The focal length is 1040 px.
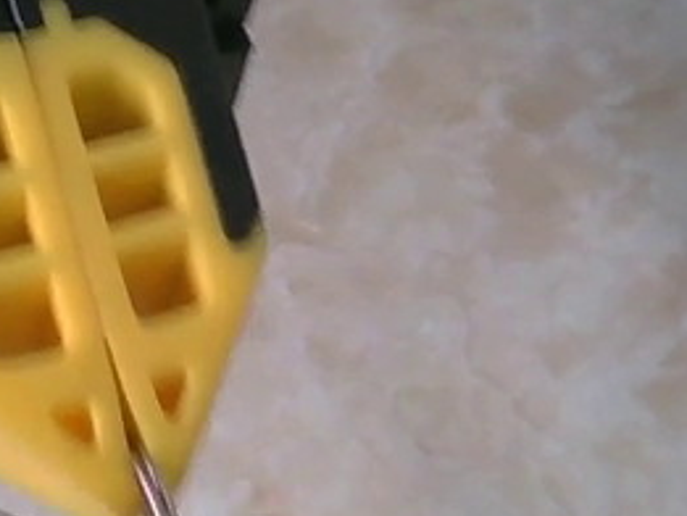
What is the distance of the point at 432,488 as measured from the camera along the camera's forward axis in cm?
44.7

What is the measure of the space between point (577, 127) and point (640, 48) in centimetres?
6.5

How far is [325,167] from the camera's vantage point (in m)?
0.564

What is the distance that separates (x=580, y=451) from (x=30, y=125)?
360 mm

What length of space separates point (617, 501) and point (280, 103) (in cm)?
29.2

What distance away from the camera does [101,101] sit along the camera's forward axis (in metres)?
0.135

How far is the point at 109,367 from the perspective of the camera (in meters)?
0.126

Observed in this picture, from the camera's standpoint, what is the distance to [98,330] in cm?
12.6

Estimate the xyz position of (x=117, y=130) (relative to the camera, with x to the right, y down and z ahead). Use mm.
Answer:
(-31, -17, 138)

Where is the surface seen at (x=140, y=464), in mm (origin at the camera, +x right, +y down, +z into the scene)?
(-25, 26, 126)

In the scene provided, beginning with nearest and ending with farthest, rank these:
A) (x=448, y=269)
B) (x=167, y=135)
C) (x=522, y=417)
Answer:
(x=167, y=135) → (x=522, y=417) → (x=448, y=269)

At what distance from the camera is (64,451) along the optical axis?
4.81 inches

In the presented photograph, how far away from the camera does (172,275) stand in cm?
13.5

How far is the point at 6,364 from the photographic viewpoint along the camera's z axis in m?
0.121

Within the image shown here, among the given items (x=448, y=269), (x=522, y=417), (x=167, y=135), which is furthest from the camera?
(x=448, y=269)

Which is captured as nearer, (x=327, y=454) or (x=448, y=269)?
(x=327, y=454)

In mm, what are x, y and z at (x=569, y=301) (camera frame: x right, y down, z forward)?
(102, 20, 488)

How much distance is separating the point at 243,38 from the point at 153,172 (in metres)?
0.061

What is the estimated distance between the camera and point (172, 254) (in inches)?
5.24

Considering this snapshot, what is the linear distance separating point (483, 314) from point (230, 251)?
36.8 centimetres

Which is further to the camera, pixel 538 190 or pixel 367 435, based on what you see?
pixel 538 190

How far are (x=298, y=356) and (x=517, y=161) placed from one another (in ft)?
0.502
